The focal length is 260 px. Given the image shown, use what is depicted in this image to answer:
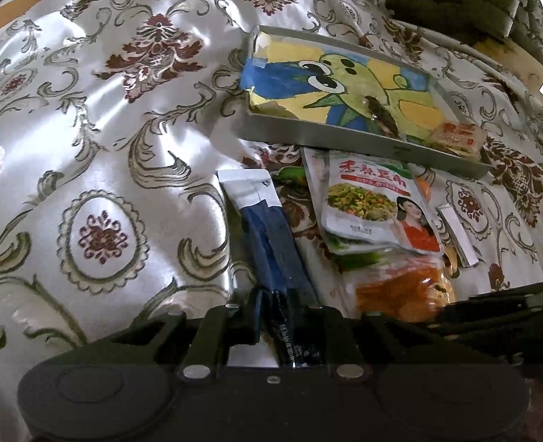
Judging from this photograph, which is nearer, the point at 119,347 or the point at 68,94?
the point at 119,347

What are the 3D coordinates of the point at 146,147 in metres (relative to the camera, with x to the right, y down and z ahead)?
(-0.107, -0.064, 0.201)

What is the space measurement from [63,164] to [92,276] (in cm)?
12.4

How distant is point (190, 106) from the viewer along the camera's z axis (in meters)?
0.26

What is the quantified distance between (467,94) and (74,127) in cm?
64.2

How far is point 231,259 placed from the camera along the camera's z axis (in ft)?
0.55

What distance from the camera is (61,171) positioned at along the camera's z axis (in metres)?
0.17

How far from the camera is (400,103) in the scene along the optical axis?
14.19 inches

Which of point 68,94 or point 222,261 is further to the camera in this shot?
point 68,94

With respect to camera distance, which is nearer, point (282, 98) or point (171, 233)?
point (171, 233)

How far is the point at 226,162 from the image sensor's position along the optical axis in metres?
0.23

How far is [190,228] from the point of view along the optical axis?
173mm

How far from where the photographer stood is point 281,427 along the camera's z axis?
39 mm

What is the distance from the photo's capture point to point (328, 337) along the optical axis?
7.6 cm

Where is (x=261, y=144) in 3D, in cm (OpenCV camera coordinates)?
(-1.0, -7.8, 26.1)

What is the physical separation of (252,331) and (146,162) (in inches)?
6.54

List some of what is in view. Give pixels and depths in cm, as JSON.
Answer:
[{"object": "grey tray", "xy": [341, 140], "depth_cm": 25.8}, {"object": "silvery-white cloth", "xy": [106, 138], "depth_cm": 20.5}]

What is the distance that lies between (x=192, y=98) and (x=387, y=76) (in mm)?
349
